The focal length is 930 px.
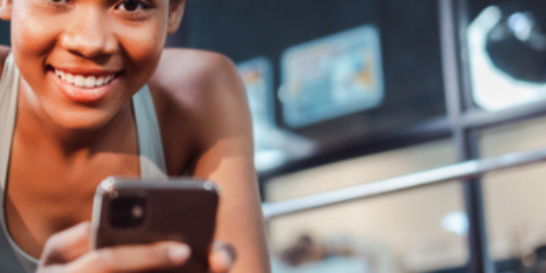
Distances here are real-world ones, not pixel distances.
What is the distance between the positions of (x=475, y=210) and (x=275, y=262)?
3.96 feet

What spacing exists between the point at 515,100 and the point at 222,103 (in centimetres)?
191

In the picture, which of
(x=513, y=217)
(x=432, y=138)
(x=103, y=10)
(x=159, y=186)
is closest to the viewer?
(x=159, y=186)

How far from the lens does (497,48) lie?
2848mm

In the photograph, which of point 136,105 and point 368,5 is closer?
point 136,105

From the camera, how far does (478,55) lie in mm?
2791

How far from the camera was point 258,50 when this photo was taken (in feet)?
12.4

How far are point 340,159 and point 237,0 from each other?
1.14 meters

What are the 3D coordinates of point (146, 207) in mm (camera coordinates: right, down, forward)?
(-75, 42, 547)

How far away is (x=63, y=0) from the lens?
75 cm

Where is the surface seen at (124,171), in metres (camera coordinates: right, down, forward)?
(-0.15, 0.03, 0.92)

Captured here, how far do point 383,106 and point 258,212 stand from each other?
283 cm

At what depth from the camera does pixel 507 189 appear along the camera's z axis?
11.4 ft

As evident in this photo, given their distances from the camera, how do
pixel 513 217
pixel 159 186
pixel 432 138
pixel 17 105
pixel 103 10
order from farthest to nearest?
1. pixel 513 217
2. pixel 432 138
3. pixel 17 105
4. pixel 103 10
5. pixel 159 186

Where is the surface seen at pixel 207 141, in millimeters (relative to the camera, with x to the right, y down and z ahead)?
(-65, 5, 911)

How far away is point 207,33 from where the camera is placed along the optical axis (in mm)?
3525

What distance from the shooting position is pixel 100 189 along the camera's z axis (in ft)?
1.75

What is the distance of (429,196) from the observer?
3779 millimetres

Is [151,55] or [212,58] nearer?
[151,55]

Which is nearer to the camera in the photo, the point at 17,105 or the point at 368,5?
the point at 17,105

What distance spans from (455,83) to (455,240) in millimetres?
1242

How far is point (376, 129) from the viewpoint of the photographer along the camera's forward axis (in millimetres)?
3633

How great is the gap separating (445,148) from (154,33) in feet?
9.08
